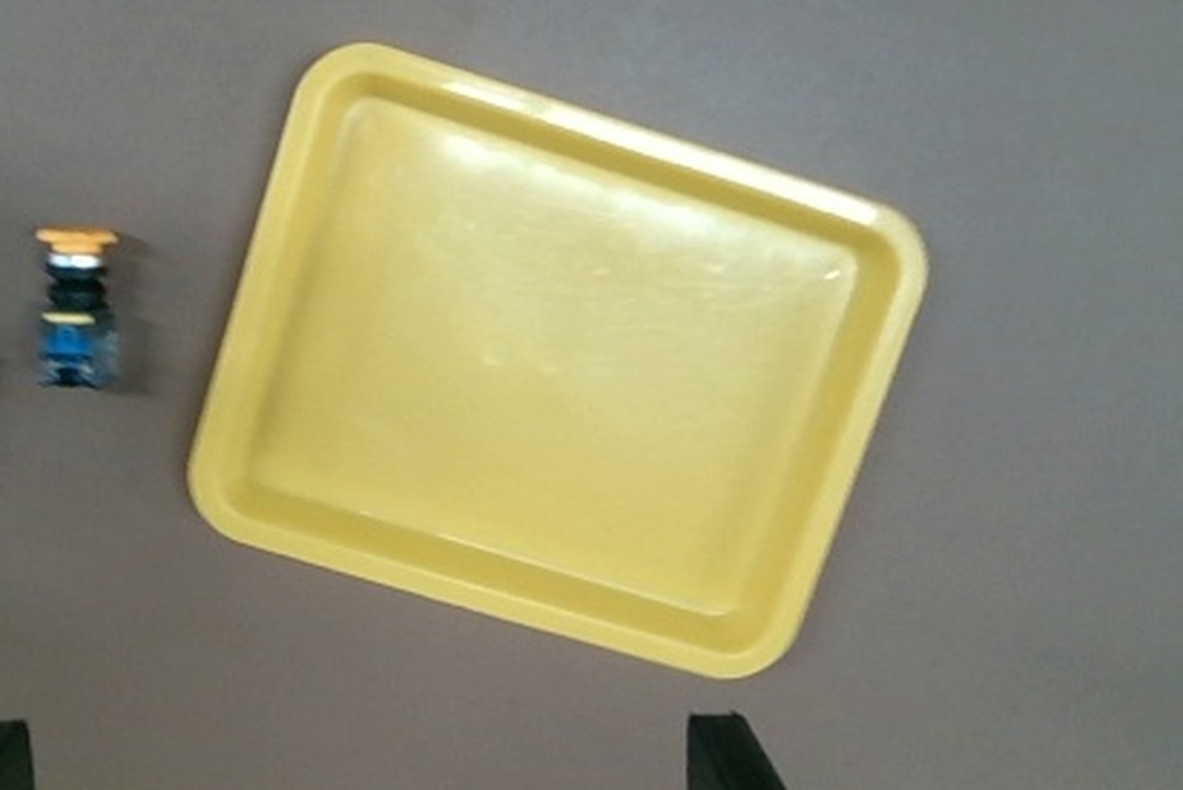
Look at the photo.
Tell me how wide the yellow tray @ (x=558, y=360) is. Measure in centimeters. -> 32.9 centimeters
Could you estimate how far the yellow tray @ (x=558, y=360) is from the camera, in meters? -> 0.593 meters
